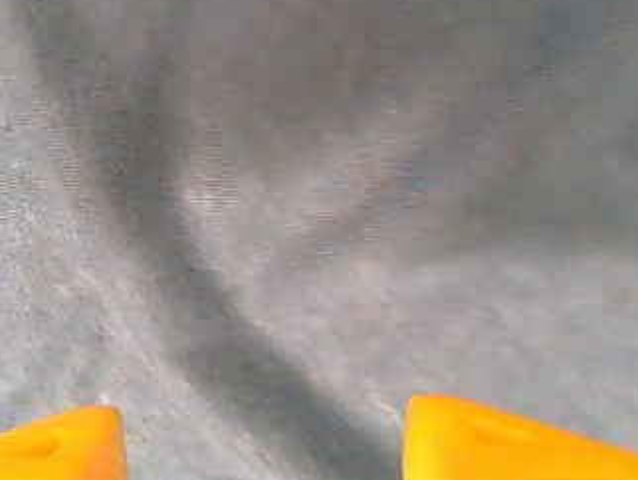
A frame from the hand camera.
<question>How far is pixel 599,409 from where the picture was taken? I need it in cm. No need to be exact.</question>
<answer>The camera is 13 cm from pixel 599,409.</answer>
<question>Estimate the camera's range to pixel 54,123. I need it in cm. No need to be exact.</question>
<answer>It's roughly 12 cm from the lens.</answer>
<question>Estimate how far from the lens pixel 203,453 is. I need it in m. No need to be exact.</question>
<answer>It's 0.14 m away.</answer>
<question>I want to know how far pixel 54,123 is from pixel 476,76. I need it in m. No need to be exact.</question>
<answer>About 0.07 m, straight-line.</answer>
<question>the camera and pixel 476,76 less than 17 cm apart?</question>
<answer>Yes.</answer>
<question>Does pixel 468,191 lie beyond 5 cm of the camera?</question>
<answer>Yes.</answer>
